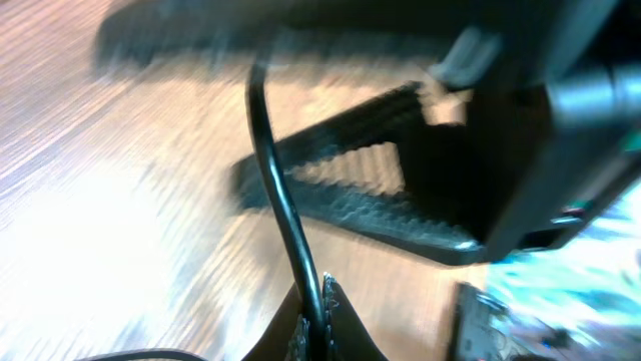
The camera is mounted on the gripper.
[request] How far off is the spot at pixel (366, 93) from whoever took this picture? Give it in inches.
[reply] 24.1 in
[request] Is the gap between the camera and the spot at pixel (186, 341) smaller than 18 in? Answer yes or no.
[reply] yes
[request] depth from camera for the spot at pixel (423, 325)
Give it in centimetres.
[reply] 47.8 cm
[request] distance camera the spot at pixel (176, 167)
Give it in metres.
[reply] 0.410 m
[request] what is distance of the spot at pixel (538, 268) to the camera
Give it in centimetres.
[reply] 112.3 cm
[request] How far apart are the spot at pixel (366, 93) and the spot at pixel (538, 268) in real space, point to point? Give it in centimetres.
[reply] 96.4 cm
